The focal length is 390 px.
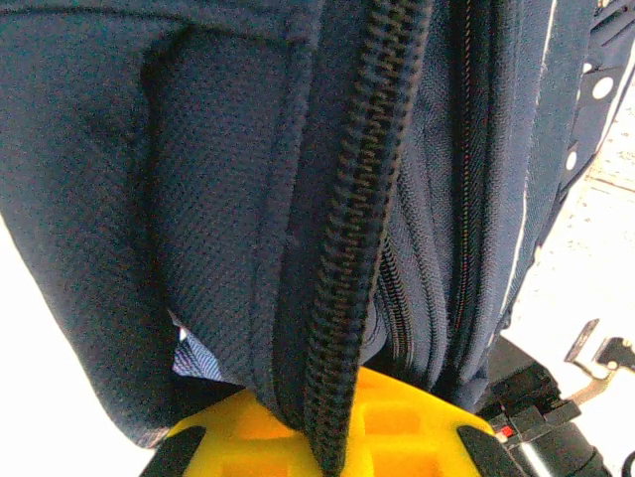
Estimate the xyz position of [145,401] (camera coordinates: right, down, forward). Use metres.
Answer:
(-0.033, 0.030, 0.072)

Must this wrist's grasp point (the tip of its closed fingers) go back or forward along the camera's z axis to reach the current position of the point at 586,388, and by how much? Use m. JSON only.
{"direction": "forward", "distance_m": 0.198}

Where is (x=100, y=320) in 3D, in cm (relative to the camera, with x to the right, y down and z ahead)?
(-3.6, 1.3, 6.3)

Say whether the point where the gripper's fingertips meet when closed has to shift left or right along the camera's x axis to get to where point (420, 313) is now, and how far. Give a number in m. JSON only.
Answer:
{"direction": "right", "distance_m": 0.020}

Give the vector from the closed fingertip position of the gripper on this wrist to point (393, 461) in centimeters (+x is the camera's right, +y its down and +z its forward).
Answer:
(0.9, -0.2, -3.5)

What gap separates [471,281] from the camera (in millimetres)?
87

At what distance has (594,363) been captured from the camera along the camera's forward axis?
0.927 ft

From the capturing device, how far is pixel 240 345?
2.42 inches

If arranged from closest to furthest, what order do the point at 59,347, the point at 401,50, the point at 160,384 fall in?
the point at 401,50 → the point at 160,384 → the point at 59,347

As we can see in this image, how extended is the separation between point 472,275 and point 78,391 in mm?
194

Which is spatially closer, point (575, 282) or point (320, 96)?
point (320, 96)

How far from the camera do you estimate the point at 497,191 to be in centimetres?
7.6

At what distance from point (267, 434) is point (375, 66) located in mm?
57

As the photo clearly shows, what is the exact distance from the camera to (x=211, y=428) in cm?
6.3

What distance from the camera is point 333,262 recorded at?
0.052 m

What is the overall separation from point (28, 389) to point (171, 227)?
0.549 ft

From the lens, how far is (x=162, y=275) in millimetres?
66

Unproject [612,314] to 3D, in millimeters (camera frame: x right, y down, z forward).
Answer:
(494, 128, 654)

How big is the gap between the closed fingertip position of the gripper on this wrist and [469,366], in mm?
37

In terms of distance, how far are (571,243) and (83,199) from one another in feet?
2.768

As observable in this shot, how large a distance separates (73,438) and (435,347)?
204 mm

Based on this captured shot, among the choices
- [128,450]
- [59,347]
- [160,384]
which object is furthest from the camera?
[128,450]

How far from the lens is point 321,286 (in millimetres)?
53

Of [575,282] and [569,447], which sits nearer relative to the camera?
[569,447]

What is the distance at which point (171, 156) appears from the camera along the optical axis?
5.7cm

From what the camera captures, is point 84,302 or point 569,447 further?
point 569,447

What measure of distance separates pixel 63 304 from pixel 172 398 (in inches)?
1.07
